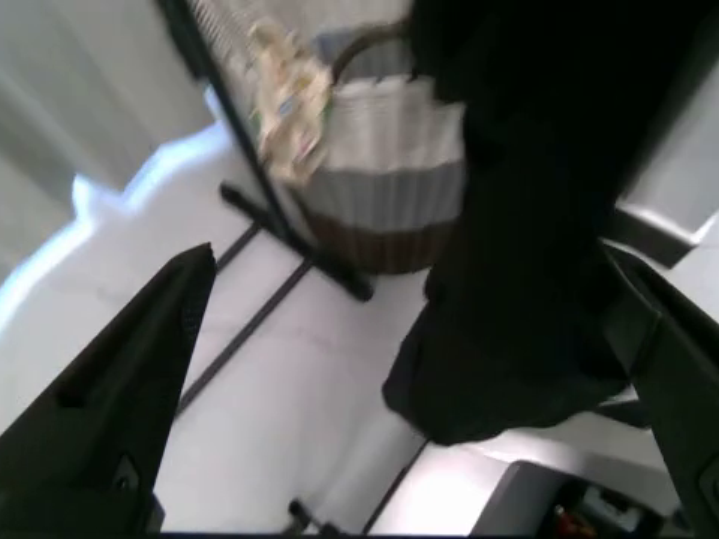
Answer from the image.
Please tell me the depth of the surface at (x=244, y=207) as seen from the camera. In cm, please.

102.8

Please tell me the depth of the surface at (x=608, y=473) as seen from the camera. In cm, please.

53.2

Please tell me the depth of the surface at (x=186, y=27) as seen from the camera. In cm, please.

54.4

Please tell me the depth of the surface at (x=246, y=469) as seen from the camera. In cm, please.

81.0

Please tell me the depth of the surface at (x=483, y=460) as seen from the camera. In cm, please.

55.3

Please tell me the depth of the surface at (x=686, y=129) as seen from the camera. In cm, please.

69.8

